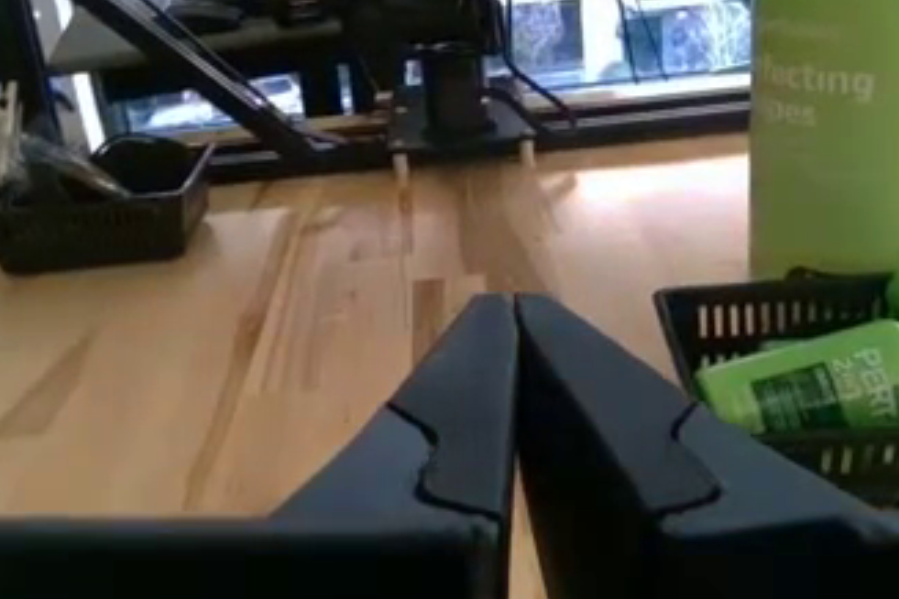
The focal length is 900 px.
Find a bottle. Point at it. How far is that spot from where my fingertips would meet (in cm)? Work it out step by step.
Where the fingertips would meet: at (524, 323), depth: about 10.9 cm
Bottle: at (864, 377), depth: about 31.5 cm
Ahead = object depth - fingertip depth = 31.5 - 10.9 = 20.6 cm
Right of the fingertips: about 14.1 cm
Down from the fingertips: about 5.5 cm
Straight-line distance = sqrt(ahead^2 + right^2 + down^2) = sqrt(20.6^2 + 14.1^2 + 5.5^2) = 25.6 cm
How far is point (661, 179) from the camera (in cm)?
68.2
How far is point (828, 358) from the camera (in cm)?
32.3
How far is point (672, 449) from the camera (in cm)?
6.7
